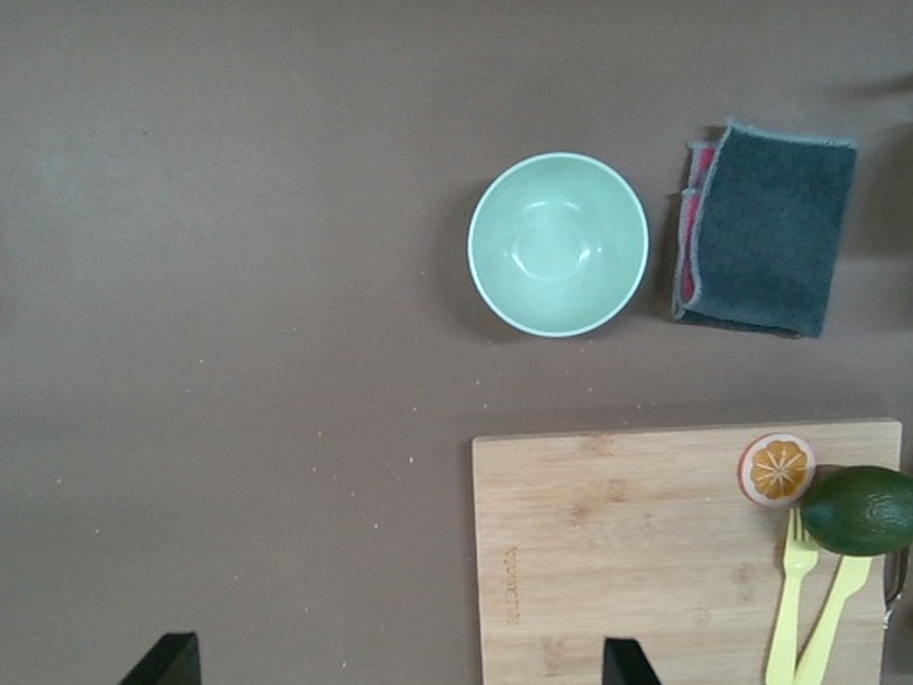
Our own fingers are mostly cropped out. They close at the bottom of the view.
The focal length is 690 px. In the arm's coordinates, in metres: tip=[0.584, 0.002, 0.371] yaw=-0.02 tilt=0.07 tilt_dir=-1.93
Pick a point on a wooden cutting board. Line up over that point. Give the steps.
Wooden cutting board: at (615, 534)
Spot straight below the gripper: (444, 397)
Offset right in the image ≈ 0.133 m
Offset up in the image ≈ -0.108 m
Image right, in the arm's axes = (cos(yaw), sin(yaw)) = (cos(-0.02), sin(-0.02)) = (1.000, -0.020)
Image up, in the arm's axes = (-sin(yaw), cos(yaw)) = (0.020, 1.000)
Move = offset right · image right + offset up · image up = 0.133 · (1.000, -0.020) + (-0.108) · (0.020, 1.000) = (0.131, -0.111) m
Goal = tip + move = (0.584, 0.002) + (0.131, -0.111) = (0.715, -0.109) m
Length of the move = √(0.131² + (-0.111)²) = 0.172 m
Lined up before the move (within 0.02 m)? 0.172 ≥ 0.02, so no
